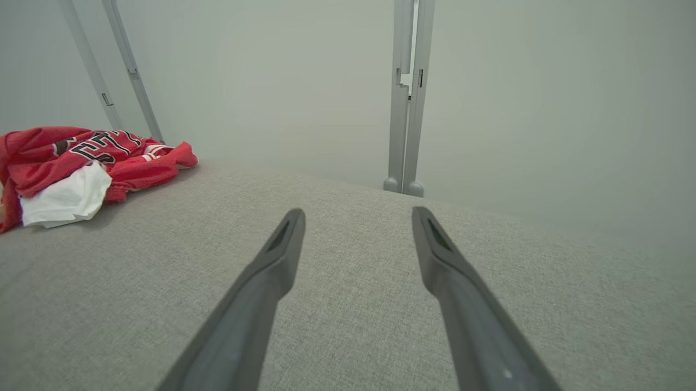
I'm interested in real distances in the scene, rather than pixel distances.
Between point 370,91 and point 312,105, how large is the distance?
17.1 centimetres

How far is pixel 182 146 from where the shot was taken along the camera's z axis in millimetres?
476

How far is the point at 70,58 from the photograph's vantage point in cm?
79.1

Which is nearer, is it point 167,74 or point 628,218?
point 628,218

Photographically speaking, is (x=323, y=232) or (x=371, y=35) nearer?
(x=323, y=232)

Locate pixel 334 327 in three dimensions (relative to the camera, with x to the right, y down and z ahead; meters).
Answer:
(-0.009, 0.098, 0.197)

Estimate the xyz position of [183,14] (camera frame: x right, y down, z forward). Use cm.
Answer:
(-47.6, -52.6, 76.3)

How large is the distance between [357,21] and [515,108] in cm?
36.6

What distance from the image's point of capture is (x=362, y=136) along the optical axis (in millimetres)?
687

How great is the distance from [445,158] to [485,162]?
0.275ft

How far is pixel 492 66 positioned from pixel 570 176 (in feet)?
0.866

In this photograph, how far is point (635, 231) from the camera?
0.503 m

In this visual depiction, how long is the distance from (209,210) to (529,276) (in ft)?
1.185

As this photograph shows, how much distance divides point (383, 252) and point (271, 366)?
0.137 m

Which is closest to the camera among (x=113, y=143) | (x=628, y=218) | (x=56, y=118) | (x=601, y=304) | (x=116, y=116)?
(x=601, y=304)

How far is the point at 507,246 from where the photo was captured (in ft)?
0.898

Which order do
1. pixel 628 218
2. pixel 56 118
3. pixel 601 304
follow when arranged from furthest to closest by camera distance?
pixel 56 118
pixel 628 218
pixel 601 304

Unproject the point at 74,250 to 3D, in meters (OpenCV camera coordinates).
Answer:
(-0.306, 0.063, 0.291)

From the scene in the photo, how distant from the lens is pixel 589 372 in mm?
163

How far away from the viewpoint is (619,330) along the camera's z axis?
186 millimetres

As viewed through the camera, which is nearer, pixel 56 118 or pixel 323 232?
pixel 323 232

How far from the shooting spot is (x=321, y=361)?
0.580 ft

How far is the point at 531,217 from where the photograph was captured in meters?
0.586
